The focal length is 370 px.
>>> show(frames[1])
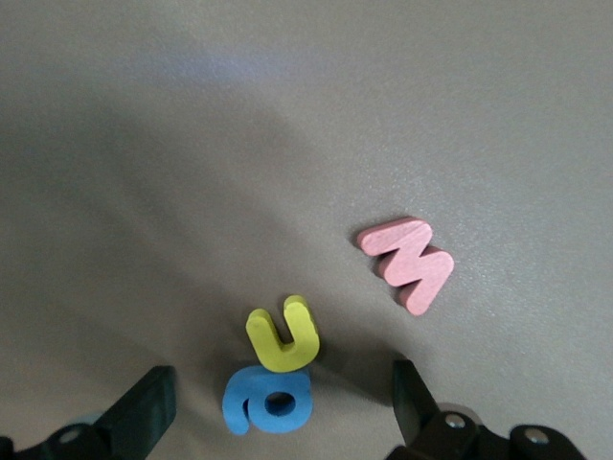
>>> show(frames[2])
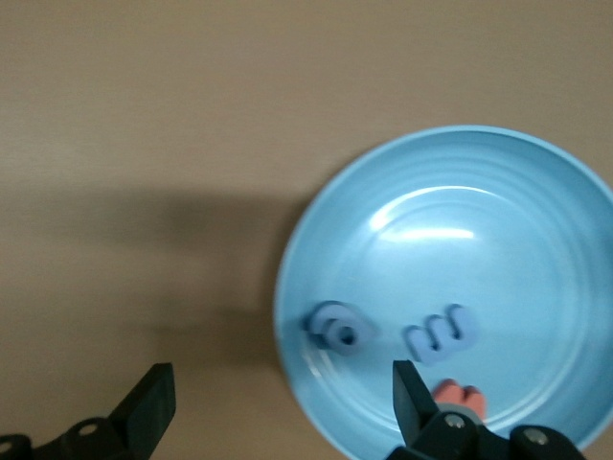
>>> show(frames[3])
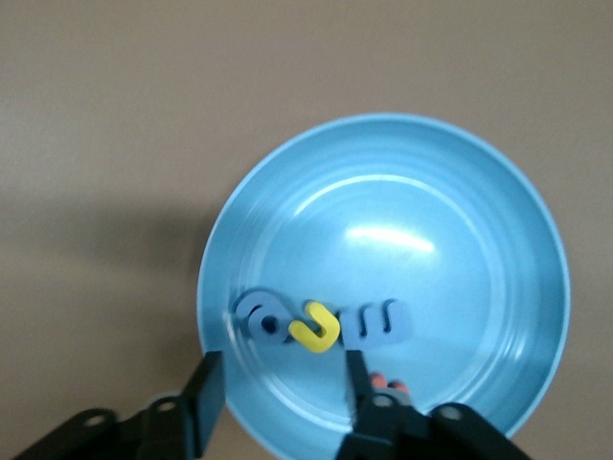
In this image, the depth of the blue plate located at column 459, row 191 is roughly 8.3 inches.
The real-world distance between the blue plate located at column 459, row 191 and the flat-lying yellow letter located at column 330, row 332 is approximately 4.2 inches.
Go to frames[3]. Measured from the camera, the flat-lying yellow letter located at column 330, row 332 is 8.0 inches away.
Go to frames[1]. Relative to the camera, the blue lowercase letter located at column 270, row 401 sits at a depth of 5.6 inches.
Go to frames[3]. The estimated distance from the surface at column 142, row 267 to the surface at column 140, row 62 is 4.6 inches.
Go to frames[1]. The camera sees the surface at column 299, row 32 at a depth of 5.0 inches.
